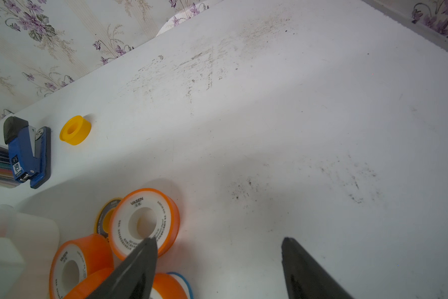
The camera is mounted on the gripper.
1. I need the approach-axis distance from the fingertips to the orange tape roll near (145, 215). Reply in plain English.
3.5 inches from the fingertips.
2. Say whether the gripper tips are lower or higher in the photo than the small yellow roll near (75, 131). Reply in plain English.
The gripper tips are lower in the photo.
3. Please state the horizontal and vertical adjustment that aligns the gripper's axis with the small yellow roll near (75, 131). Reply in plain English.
You'd move 10.8 inches left and 1.1 inches down.
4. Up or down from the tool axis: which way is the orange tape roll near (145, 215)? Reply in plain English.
Move down.
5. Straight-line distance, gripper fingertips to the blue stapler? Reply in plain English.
About 17.3 inches.
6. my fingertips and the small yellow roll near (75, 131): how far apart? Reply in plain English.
I estimate 14.5 inches.
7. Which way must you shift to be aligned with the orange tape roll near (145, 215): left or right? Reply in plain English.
Easy: left.
